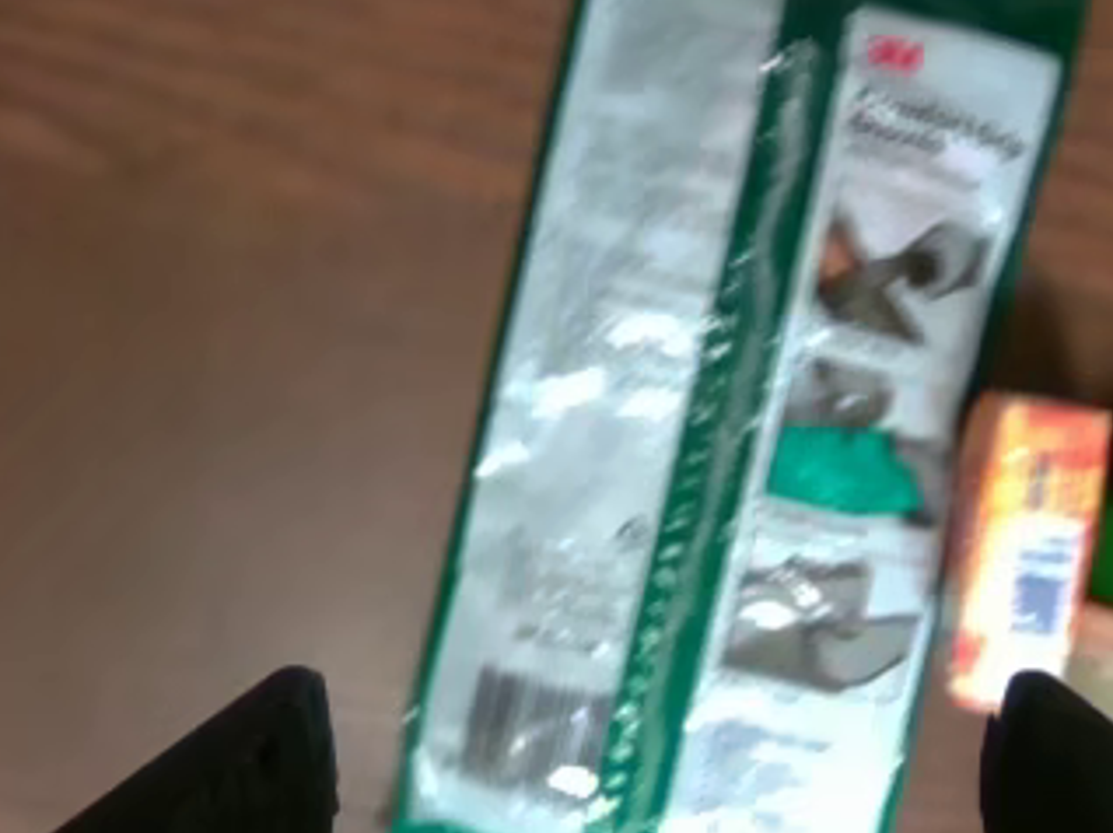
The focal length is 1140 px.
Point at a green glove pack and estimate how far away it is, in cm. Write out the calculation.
Position in the image: (827, 1)
Edges: (503, 334), (949, 440)
Span in the image = sqrt((949 - 503)**2 + (440 - 334)**2) = 458 px
True span ~ 12.2 cm
Depth = focal length * true span / span in the image = 1140 * 12.2 / 458 = 30.4 cm
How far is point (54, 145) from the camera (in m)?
0.30
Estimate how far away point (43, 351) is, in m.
0.30
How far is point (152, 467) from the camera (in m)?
0.31
